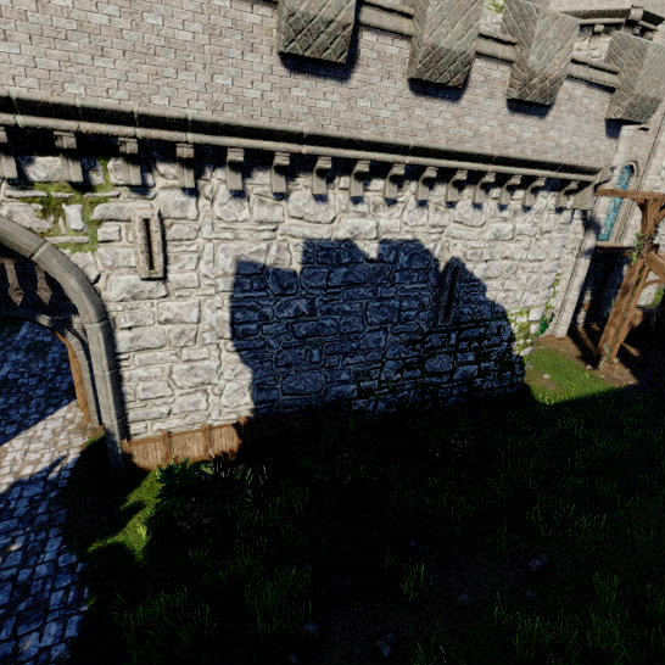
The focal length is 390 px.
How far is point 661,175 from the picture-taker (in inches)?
808

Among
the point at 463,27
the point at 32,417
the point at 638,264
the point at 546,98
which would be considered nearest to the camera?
the point at 463,27

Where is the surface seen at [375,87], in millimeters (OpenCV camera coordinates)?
(946, -5396, 8547)

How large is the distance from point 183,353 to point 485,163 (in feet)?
31.0

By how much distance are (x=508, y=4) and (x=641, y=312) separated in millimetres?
15544

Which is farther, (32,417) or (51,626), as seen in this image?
(32,417)

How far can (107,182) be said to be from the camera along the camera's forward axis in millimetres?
7657

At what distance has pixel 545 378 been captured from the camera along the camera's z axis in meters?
17.2

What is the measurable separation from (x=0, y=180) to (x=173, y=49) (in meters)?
3.91

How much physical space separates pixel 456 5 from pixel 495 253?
22.0 ft

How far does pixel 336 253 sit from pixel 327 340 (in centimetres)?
250

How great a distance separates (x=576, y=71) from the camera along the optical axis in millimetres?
10421

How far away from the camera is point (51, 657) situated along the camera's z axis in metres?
6.44

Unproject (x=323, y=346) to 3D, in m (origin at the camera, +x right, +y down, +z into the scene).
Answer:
(-0.27, 0.40, 11.25)

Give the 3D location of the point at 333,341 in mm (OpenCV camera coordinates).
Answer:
(12, 260, 11321)

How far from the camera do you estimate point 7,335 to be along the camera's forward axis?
15.8m

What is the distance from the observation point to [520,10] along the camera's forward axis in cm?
932

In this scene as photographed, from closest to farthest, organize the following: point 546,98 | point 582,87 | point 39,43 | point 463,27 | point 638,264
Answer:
point 39,43 < point 463,27 < point 546,98 < point 582,87 < point 638,264

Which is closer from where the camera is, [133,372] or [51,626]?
[51,626]

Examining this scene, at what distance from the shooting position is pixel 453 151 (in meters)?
9.90

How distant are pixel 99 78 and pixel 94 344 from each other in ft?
16.8

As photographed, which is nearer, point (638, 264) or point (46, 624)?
point (46, 624)

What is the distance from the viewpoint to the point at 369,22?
792cm
